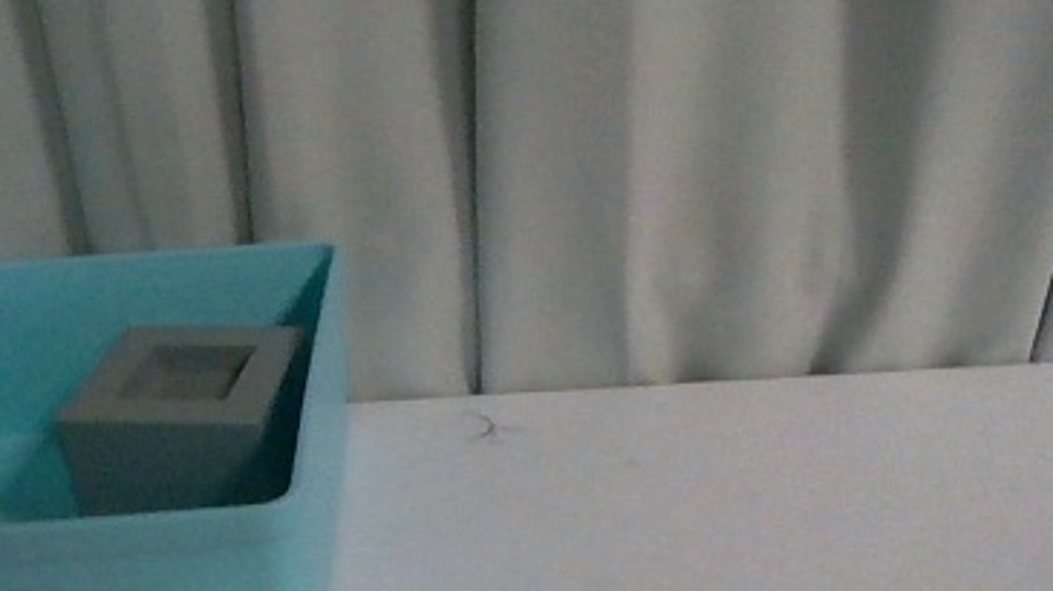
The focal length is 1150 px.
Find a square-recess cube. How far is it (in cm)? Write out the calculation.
Pixel: (168, 428)
Edge pixels: (59, 420), (275, 420)
Apparent span = 275 - 59 = 216 px
Real span: about 9.2 cm
Distance from the camera = focal length * real span / apparent span = 1150 * 9.2 / 216 = 49.0 cm
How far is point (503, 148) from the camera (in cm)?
56.8
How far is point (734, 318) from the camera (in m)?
0.656
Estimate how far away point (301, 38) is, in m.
0.533
